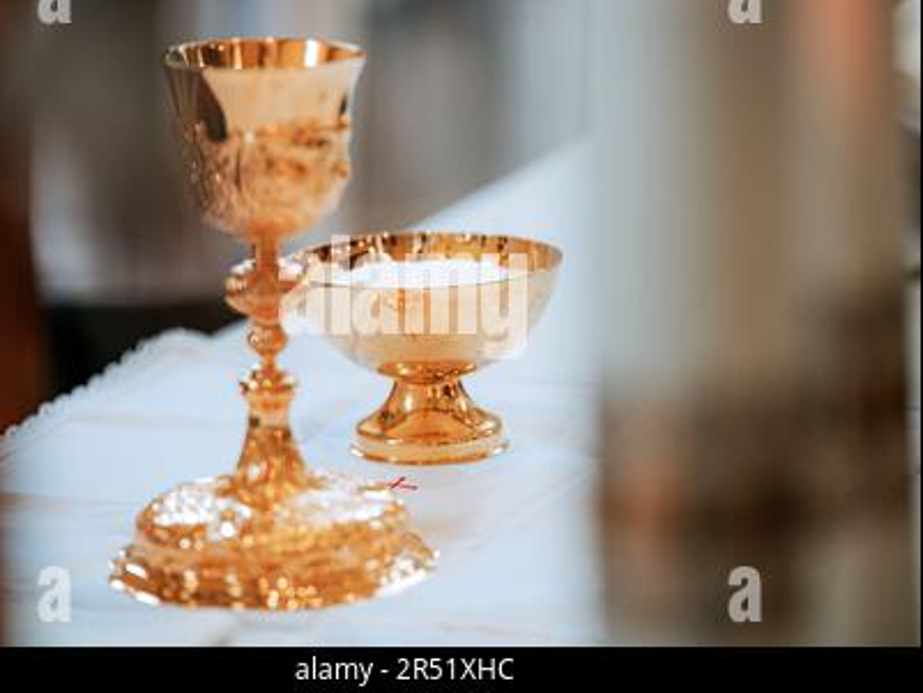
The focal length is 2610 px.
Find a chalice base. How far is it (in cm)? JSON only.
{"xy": [272, 546], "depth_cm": 105.7}
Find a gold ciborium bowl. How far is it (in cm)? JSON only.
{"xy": [426, 330], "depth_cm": 123.2}
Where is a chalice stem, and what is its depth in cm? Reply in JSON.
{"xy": [268, 394], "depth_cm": 107.2}
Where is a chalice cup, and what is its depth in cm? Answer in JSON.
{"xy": [272, 489], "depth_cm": 107.9}
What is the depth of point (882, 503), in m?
0.730
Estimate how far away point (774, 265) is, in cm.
70.3
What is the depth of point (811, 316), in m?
0.706
